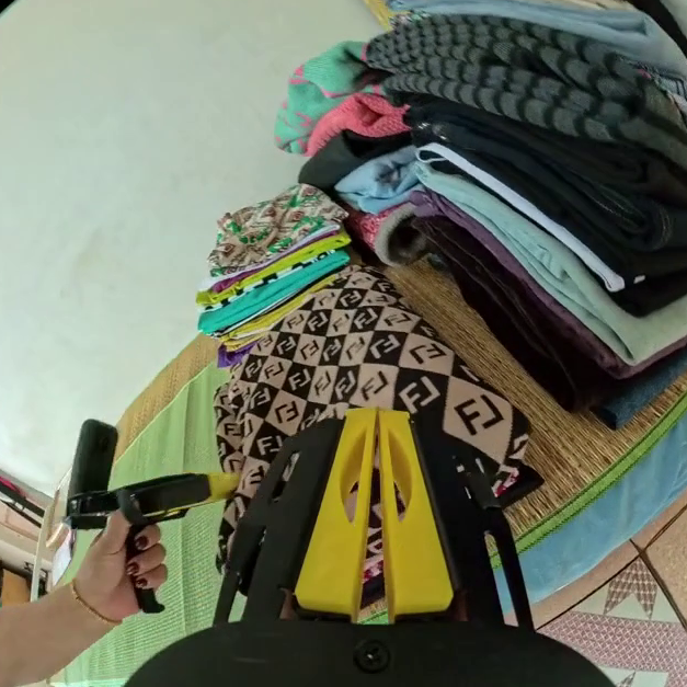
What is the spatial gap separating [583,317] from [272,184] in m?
0.91

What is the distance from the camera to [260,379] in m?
0.43

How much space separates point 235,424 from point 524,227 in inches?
17.29

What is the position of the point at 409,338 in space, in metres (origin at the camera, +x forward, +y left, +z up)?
(0.310, -0.067, 0.007)

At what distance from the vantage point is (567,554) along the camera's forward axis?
0.20 meters

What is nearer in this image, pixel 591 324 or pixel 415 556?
pixel 415 556

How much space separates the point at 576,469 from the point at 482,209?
1.043 ft

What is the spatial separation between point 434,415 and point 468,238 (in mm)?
289

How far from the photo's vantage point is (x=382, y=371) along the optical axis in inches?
11.71

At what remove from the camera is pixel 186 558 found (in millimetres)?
439

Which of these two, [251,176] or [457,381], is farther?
[251,176]

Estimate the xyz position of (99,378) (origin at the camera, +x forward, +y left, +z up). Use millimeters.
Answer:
(992, 957, -74)

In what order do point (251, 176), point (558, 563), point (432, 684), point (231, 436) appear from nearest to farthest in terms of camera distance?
point (432, 684)
point (558, 563)
point (231, 436)
point (251, 176)

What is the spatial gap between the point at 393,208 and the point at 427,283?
16.8cm

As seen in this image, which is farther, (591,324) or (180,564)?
(180,564)

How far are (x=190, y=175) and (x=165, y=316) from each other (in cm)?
46.7

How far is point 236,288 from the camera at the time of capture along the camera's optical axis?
62.2 cm

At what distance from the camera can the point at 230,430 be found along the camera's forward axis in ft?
1.36

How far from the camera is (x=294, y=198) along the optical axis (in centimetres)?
74.6

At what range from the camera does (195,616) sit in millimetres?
348

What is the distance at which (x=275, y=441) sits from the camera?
35.1cm

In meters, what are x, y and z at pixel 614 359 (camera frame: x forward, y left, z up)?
(0.203, -0.232, 0.001)

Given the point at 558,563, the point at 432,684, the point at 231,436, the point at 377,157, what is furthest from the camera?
the point at 377,157
